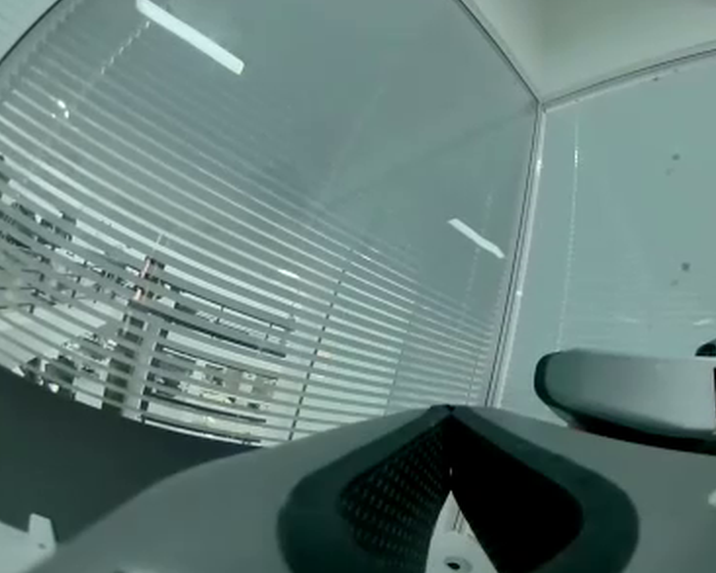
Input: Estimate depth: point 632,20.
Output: 23.6 inches.
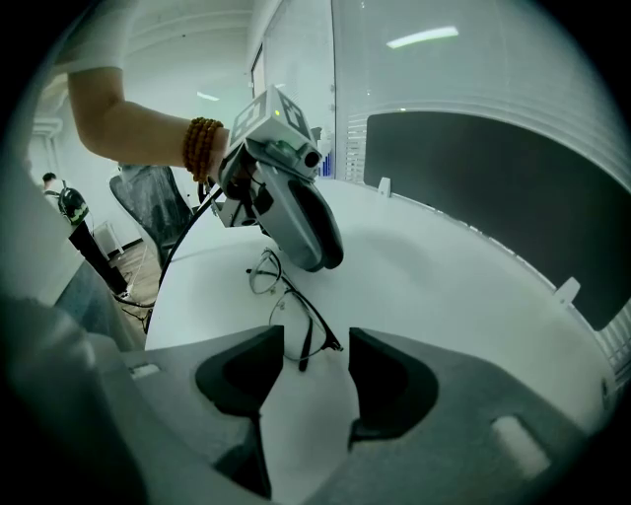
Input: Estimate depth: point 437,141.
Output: 9.5 inches.
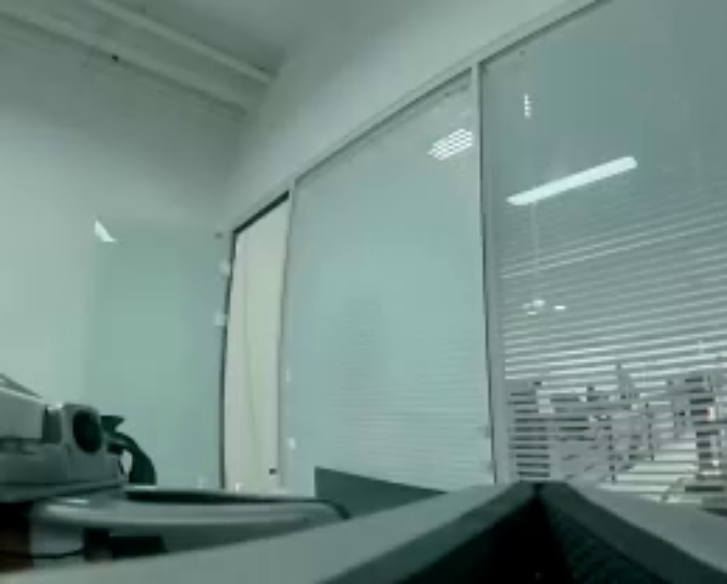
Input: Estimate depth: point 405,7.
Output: 65.8 inches.
